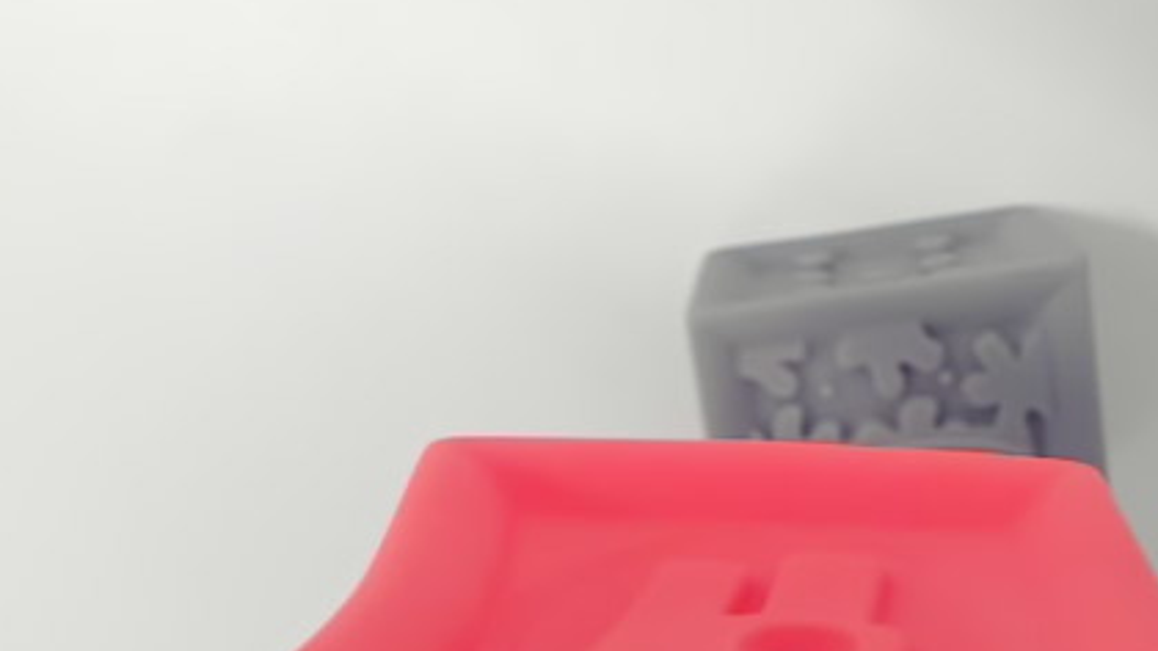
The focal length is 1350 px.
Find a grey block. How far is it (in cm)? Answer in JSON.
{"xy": [930, 332], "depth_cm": 19.2}
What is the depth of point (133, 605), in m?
0.257
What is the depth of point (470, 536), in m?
0.094
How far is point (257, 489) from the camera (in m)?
0.251
